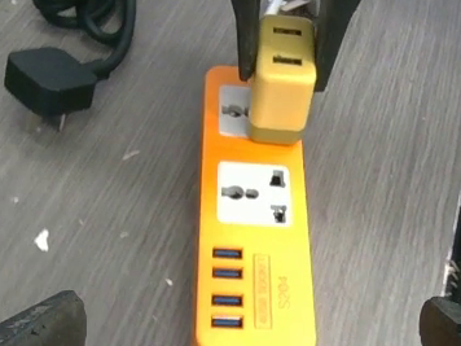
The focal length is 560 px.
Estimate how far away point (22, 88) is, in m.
0.262
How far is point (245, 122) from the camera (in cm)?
27.5
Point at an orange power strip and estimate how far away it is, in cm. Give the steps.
Location: (255, 294)
Edge pixels: (200, 223), (307, 228)
Size in pixels = √((307 - 200)² + (228 - 223)²) = 107 px
True size ≈ 4.8 cm
Distance = focal length × true size / size in pixels = 560 × 4.8 / 107 = 25.1 cm
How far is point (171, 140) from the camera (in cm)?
30.2
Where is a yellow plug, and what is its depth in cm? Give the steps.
Location: (282, 84)
Edge pixels: (278, 142), (287, 16)
Size in pixels = √((287 - 278)² + (142 - 16)²) = 126 px
True size ≈ 5.6 cm
Distance = focal length × true size / size in pixels = 560 × 5.6 / 126 = 24.9 cm
